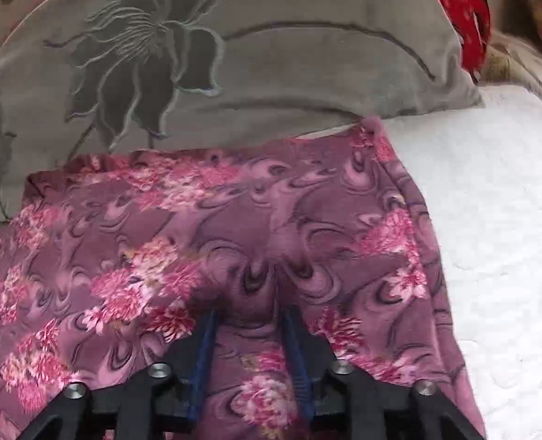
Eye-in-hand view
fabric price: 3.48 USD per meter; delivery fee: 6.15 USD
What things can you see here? I can see a purple floral fabric, a grey cushion, a white quilted-looking surface, a bit of red material and two dark gripper fingers.
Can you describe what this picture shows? A gripper with two dark fingers is held over a purple fabric with pink flowers and swirls, which lies on a white surface in front of a grey cushion with a flower design.
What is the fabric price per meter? The fabric price is 3.48 USD per meter.
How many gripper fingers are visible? Two gripper fingers.
how far between the point at (285, 113) and the point at (193, 39) 96 mm
How far is the point at (193, 39) from where the picture was taken? 189 mm
How much distance separates the camera from the point at (130, 388)? 62 mm
